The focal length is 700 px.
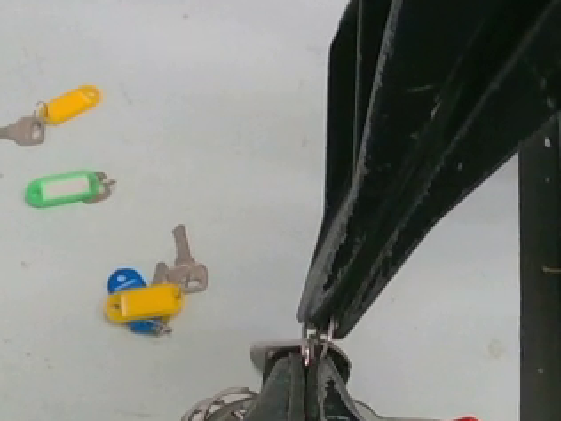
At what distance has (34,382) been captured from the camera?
15.86 inches

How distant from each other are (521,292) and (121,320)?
0.877ft

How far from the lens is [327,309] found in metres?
0.162

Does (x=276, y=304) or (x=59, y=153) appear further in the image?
(x=59, y=153)

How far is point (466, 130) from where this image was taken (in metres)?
0.136

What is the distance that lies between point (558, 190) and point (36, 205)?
0.383 m

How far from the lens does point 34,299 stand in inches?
17.17

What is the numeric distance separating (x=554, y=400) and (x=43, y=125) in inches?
15.88

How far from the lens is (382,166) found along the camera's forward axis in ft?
0.470

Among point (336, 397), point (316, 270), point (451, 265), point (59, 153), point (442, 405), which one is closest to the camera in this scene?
point (336, 397)

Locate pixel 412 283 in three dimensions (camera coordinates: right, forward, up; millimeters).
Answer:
(89, 460, -49)

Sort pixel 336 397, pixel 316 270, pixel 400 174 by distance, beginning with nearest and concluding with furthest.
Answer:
pixel 336 397 → pixel 400 174 → pixel 316 270

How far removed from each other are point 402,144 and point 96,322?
12.98 inches

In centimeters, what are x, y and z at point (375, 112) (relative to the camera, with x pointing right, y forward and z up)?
(1.9, 13.8, 1.9)

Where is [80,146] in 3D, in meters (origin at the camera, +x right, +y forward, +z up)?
(-0.143, 0.513, 0.045)

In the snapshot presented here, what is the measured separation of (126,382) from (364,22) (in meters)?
0.303

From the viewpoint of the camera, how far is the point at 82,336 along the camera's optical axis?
0.422 meters

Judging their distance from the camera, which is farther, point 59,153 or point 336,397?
point 59,153

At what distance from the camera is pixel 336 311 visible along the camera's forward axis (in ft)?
0.531

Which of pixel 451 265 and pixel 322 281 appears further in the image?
pixel 451 265

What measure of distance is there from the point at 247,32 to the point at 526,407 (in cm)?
37.2

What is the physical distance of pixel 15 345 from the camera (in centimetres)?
41.7

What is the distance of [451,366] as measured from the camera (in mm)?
425
